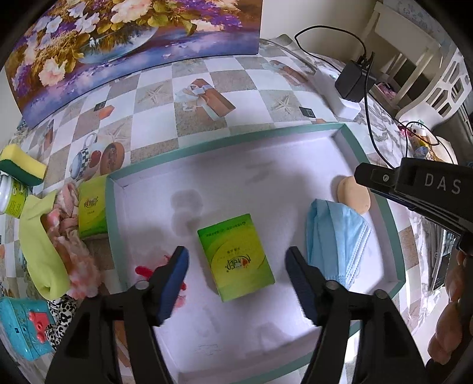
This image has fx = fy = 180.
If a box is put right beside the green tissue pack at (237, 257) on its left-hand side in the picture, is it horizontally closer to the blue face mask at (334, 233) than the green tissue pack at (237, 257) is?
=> no
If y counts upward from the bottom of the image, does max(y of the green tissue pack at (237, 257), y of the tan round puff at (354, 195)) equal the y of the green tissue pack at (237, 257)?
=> no
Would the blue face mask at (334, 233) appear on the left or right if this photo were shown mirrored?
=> left
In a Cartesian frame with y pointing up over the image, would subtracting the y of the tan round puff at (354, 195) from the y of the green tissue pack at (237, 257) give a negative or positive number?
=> negative
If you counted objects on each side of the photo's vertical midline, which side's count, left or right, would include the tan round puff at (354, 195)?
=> right
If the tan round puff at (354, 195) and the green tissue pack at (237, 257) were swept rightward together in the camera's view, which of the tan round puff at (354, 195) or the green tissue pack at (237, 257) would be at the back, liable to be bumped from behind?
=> the green tissue pack
